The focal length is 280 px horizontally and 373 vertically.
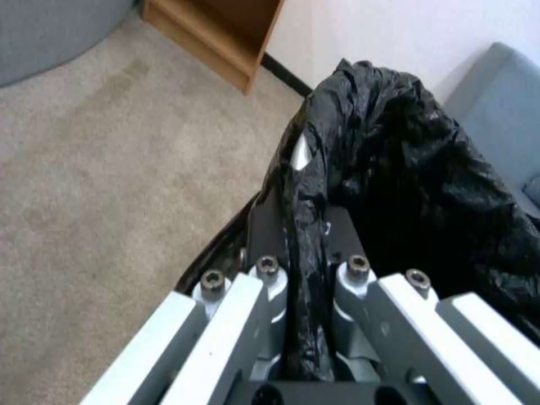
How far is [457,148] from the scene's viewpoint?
0.19 m

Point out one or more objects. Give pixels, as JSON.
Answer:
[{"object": "crinkly black bag", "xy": [405, 169]}]

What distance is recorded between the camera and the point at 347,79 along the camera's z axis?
0.15 meters

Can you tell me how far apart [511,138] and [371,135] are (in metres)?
1.36

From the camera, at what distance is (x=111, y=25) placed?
73.7cm

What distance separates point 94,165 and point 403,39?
1.21 meters

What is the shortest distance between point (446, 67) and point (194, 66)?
106.7 centimetres

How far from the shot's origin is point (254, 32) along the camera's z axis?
44.60 inches

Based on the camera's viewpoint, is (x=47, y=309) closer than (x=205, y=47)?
Yes

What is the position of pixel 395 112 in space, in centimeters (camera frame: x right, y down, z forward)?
(8.0, -4.3, 17.5)

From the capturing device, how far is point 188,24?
2.977 ft

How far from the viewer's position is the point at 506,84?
1.07 m

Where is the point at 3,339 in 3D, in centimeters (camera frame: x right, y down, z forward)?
(-30.9, 12.0, 31.3)

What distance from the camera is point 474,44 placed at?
1144mm

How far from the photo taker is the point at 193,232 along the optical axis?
0.54 metres

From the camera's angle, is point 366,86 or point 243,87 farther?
point 243,87

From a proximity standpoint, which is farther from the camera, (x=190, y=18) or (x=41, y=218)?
(x=190, y=18)

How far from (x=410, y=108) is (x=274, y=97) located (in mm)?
977
